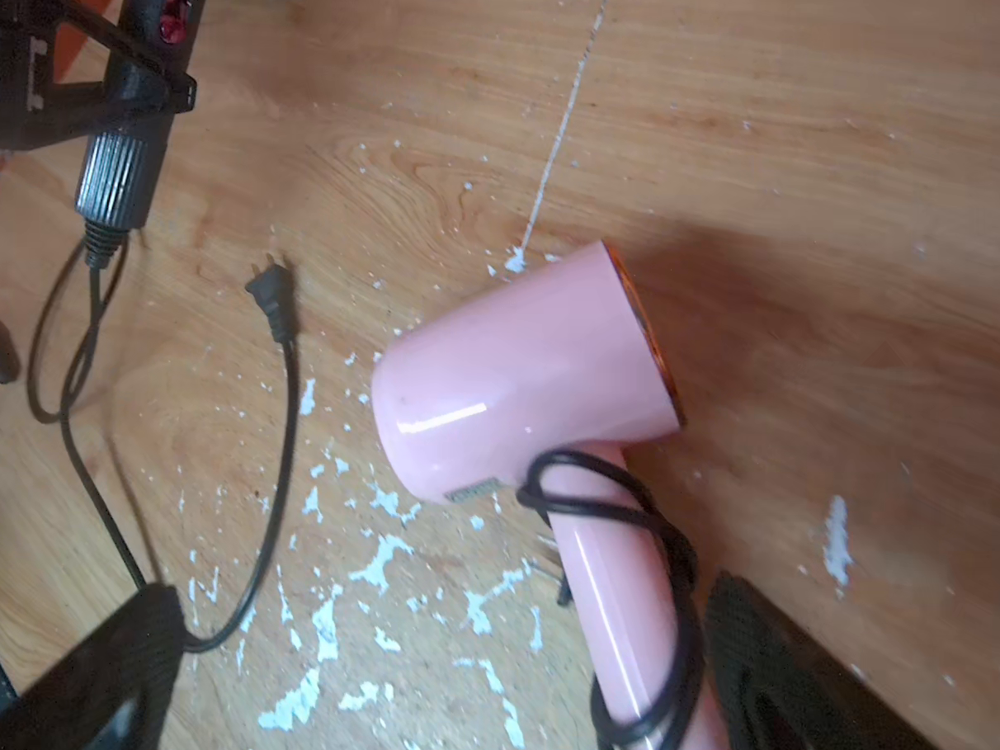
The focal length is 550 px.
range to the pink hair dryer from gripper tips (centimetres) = 11
